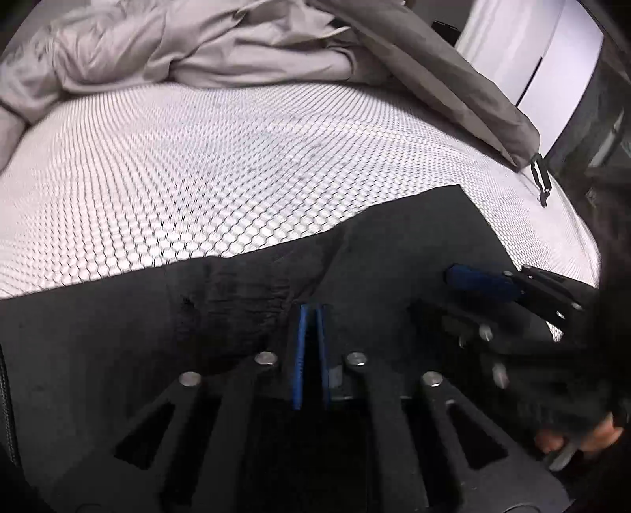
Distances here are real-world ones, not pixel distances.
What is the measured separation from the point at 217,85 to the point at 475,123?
51.8cm

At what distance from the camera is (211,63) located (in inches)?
12.10

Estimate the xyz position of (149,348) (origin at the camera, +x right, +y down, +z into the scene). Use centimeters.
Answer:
(-10.6, 6.1, 12.8)

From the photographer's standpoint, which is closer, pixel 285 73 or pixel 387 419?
pixel 387 419

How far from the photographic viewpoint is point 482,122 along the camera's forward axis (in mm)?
366

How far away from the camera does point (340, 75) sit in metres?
0.392

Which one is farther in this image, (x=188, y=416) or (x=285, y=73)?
(x=285, y=73)

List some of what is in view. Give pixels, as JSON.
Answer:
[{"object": "buckle", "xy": [538, 177]}, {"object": "white honeycomb mattress", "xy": [237, 158]}]

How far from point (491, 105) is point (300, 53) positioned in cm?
41.5

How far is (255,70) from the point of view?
337 mm

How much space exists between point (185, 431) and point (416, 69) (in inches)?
22.28

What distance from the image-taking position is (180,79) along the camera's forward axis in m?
0.314

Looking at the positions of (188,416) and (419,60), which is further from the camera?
(419,60)

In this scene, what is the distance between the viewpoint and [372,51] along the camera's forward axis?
34.7 centimetres

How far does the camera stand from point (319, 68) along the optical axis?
0.362 metres

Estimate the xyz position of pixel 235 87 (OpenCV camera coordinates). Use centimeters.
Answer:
(-13.3, -30.3, 34.7)

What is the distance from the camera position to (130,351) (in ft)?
0.402

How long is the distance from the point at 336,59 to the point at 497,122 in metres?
0.377
